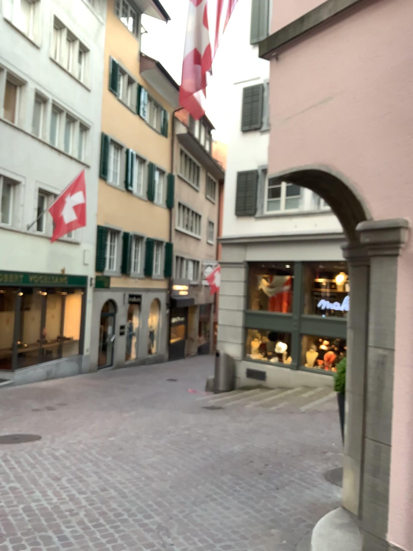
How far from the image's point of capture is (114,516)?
3834 millimetres

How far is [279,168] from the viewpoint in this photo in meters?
3.31

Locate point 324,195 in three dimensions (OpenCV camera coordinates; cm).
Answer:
(89, -59, 352)

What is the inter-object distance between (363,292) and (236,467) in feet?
8.22

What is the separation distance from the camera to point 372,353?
268cm

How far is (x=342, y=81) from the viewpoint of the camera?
2.93m

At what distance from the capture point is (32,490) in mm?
4312

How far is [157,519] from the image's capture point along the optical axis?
3838 millimetres

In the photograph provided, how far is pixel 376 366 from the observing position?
2.63 meters

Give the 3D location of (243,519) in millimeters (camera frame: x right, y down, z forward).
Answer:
(299, 2052, 3908)

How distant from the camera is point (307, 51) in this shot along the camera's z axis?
320 cm

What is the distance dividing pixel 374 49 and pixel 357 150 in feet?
1.92

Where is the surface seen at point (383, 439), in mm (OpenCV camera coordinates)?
(954, 897, 2533)

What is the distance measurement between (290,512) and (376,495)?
173 centimetres

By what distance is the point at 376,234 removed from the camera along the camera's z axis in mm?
2637
